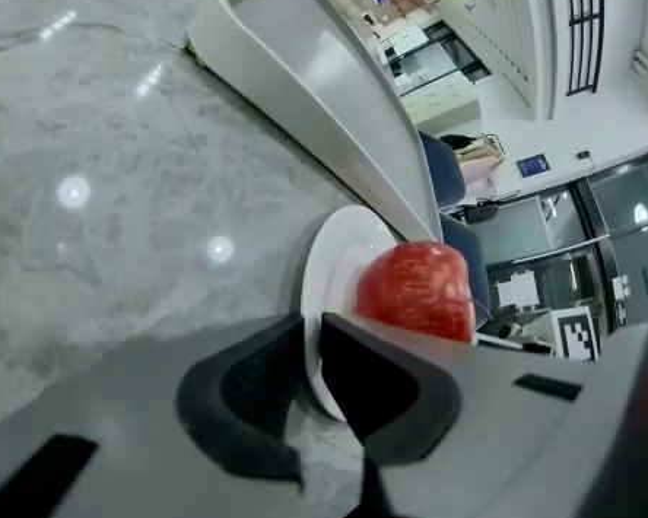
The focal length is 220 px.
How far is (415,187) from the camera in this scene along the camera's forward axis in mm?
342

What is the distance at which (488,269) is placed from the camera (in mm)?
2878

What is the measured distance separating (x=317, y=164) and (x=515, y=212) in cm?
390.2

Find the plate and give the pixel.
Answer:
(334, 264)

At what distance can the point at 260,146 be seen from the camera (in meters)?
0.110

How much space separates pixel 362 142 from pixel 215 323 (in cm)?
20.9

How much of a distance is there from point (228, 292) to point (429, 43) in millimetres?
6439

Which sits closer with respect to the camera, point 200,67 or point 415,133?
point 200,67

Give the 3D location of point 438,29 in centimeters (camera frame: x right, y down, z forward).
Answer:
(303.5, -542.7, 329.8)

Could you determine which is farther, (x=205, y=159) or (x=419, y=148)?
(x=419, y=148)

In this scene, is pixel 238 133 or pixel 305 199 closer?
pixel 238 133

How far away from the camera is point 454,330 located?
113mm

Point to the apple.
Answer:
(416, 289)

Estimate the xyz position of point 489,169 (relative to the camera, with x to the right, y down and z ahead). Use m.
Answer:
(2.360, -1.130, 2.546)

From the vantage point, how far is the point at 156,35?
2.22 inches

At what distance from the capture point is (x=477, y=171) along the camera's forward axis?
2.609 metres

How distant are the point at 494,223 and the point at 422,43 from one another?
4127 millimetres

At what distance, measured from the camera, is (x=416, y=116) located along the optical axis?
3.168 meters

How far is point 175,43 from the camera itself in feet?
0.214
